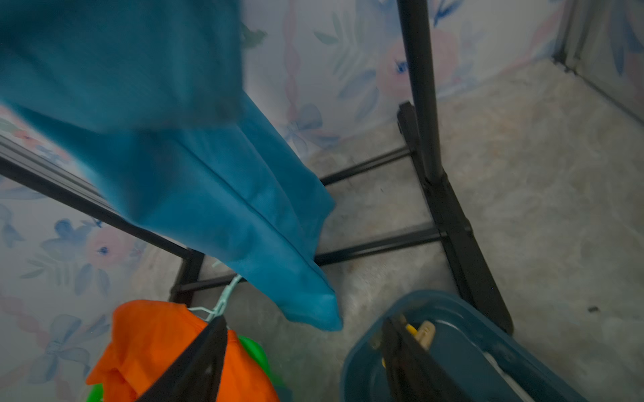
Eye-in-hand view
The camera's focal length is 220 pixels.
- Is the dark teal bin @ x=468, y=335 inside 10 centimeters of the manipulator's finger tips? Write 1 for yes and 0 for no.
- 0
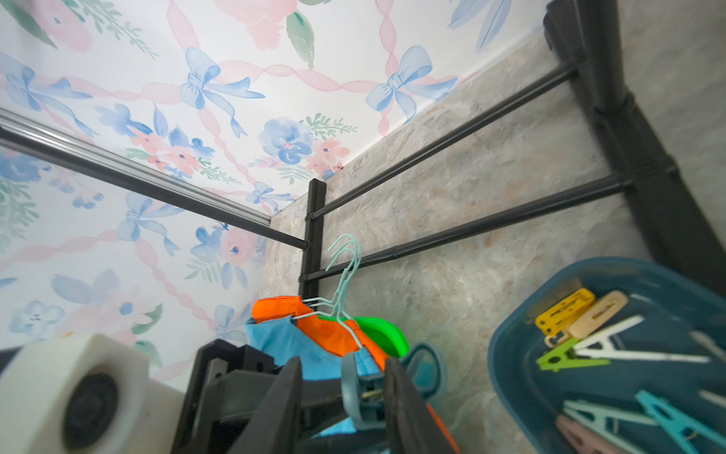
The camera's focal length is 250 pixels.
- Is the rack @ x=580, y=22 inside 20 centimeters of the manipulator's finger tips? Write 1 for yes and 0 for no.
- 0
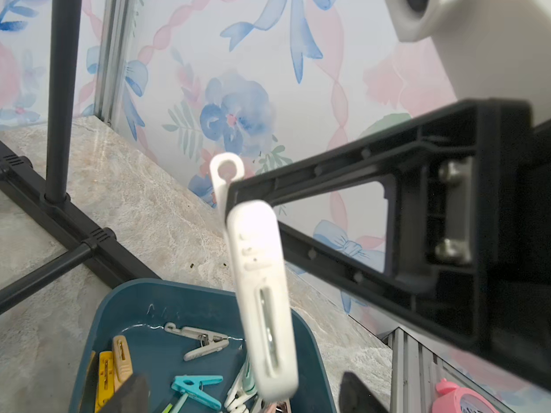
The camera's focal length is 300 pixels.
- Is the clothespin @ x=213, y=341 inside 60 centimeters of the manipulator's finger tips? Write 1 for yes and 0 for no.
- 1
